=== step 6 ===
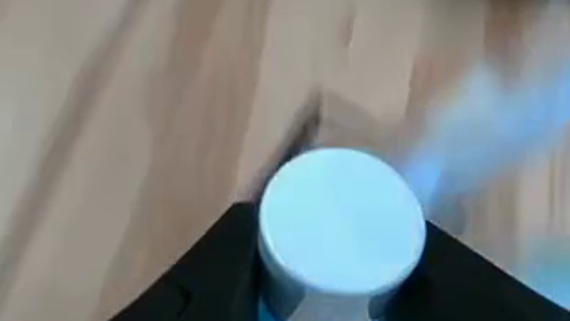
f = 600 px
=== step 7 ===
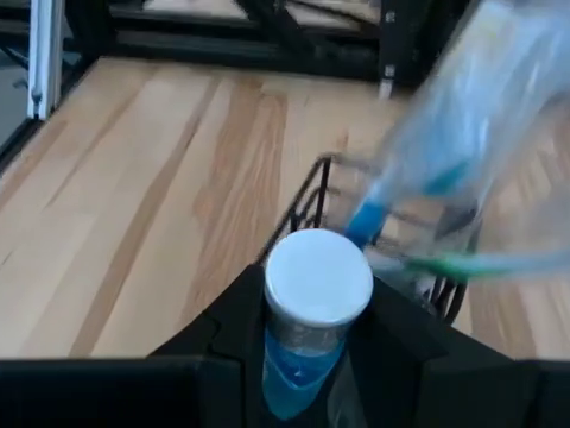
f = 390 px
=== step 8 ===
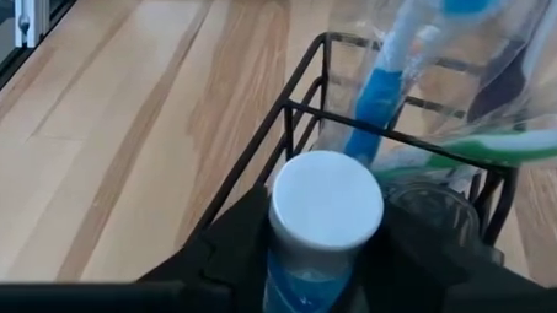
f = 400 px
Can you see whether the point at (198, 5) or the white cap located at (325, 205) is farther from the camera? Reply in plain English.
Looks like the point at (198, 5).
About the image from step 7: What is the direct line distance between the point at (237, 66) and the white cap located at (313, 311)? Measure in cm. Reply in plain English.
Looks like 37.4 centimeters.
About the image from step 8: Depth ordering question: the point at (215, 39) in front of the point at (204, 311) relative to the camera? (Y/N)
N
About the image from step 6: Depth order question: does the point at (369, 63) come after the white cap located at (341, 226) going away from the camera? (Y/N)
Y
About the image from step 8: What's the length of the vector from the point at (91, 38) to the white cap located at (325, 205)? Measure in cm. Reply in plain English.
Approximately 33.2 centimeters.
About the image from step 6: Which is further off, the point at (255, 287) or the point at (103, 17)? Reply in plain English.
The point at (103, 17) lies farther out.
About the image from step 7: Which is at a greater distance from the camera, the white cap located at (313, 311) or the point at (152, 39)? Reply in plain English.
Probably the point at (152, 39).
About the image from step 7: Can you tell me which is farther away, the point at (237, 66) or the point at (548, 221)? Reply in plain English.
The point at (237, 66), it's more distant.
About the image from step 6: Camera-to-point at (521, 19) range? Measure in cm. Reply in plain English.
The depth is 41.5 centimeters.
